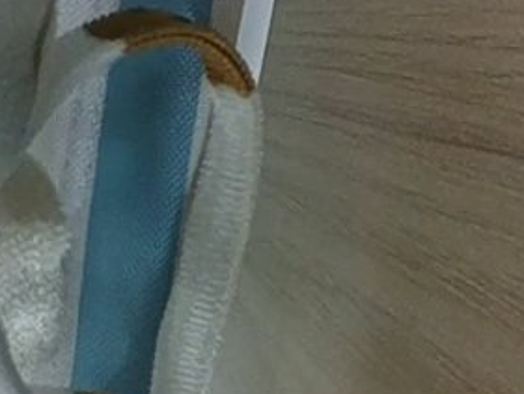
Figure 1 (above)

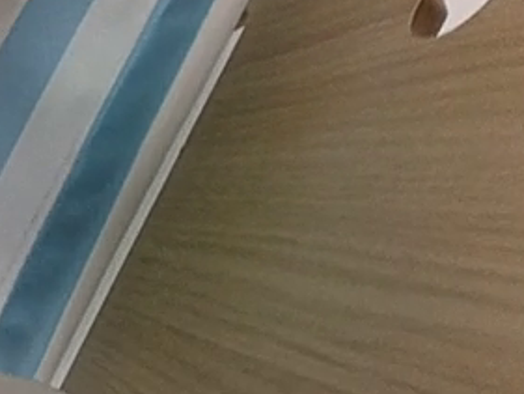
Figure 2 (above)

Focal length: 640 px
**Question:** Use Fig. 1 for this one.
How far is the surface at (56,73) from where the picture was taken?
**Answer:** Roughly 11.3 cm

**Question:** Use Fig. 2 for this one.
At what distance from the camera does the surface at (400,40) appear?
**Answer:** Roughly 18.3 cm

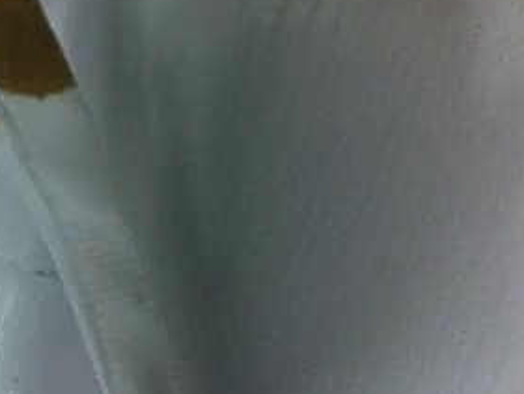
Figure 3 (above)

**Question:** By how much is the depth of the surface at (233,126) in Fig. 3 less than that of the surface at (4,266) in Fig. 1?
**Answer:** 2.1 cm

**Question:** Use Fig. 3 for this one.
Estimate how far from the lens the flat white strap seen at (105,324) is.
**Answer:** Roughly 9.4 cm

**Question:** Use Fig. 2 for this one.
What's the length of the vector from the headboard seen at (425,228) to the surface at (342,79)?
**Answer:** Roughly 7.0 cm

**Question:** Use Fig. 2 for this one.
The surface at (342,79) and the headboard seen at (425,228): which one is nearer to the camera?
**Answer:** The headboard seen at (425,228)

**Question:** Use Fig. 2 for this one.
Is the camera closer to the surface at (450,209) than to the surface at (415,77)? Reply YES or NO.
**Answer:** YES

